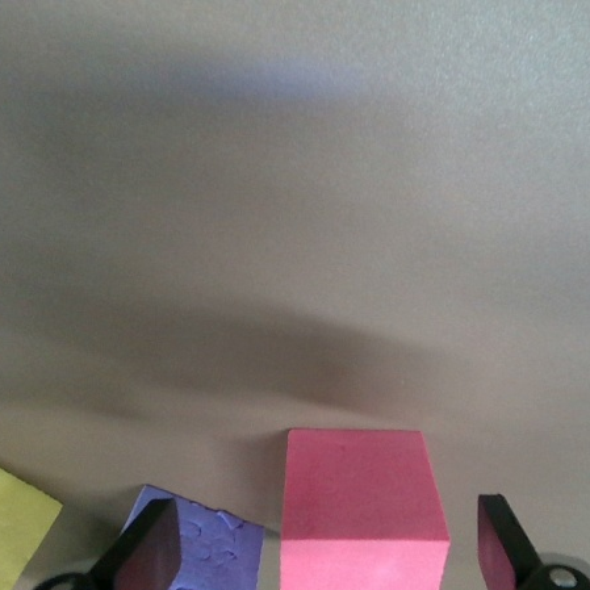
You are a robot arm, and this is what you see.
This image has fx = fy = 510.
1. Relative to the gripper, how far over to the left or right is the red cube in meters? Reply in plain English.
Around 0.011 m to the right.
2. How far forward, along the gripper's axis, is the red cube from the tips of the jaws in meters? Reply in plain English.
Still 0.015 m.
